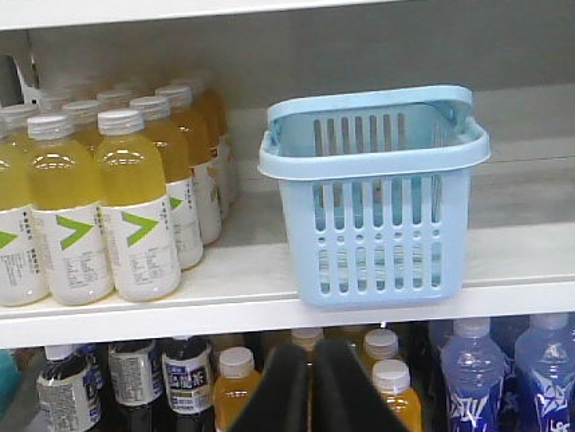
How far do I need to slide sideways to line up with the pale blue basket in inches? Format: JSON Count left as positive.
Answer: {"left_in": -2.4}
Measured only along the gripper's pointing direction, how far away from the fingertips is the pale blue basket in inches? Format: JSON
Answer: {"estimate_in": 16.3}
